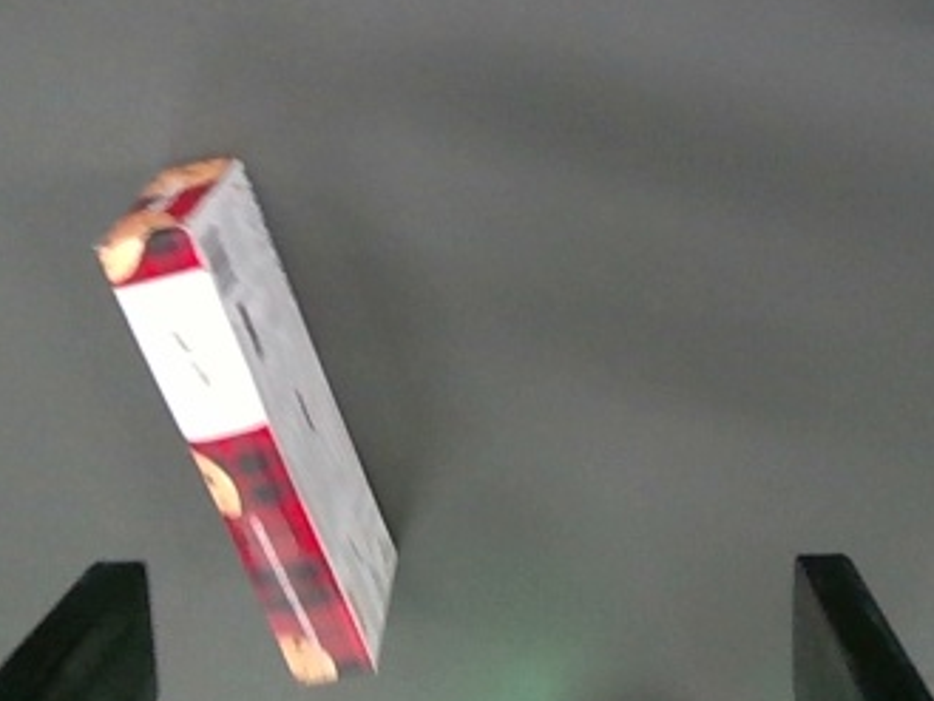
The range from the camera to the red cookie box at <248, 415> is 0.472 m.
